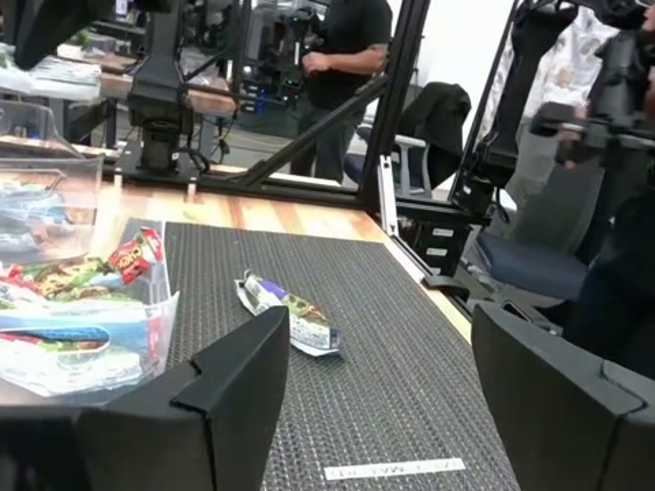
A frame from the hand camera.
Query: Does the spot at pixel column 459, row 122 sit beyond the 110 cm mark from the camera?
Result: yes
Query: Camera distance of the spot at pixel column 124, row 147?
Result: 77.5 cm
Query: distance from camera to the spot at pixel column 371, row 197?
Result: 81.3 cm
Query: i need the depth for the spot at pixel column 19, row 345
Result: 29.0 cm
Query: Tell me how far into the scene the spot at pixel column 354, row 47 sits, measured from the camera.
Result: 228.8 cm
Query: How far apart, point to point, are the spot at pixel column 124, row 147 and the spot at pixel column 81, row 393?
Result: 58.6 cm
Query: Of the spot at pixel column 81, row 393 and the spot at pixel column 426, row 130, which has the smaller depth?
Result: the spot at pixel column 81, row 393
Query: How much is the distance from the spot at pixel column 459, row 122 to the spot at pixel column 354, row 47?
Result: 81.1 cm
